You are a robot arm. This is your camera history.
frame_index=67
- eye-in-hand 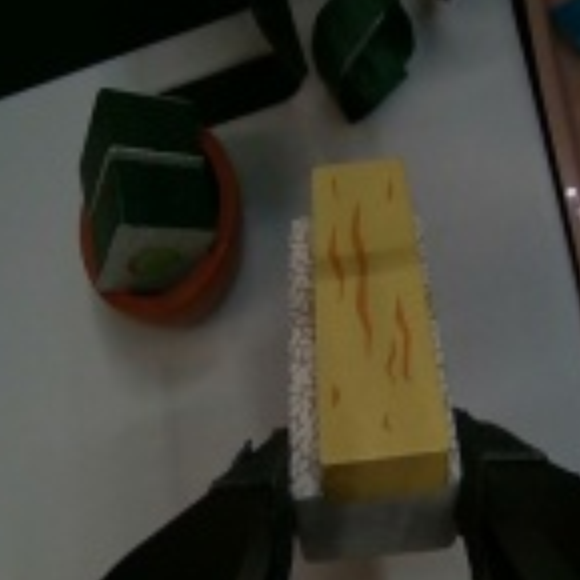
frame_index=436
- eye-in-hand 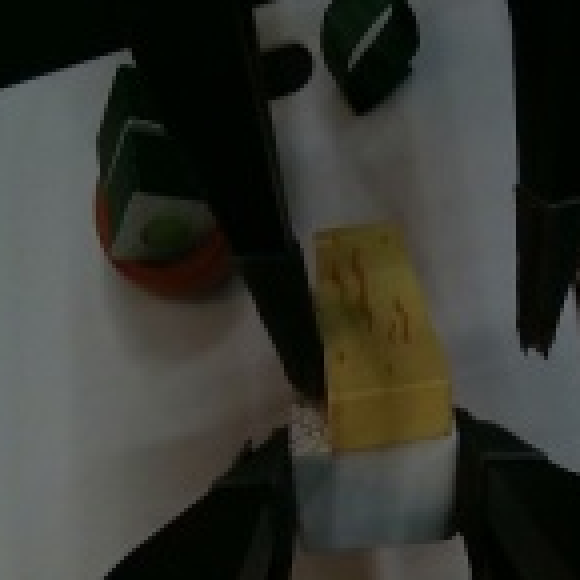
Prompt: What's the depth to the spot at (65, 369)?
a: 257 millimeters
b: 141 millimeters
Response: a

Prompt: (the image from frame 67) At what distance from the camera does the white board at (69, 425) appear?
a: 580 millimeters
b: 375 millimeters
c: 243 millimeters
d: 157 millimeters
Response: c

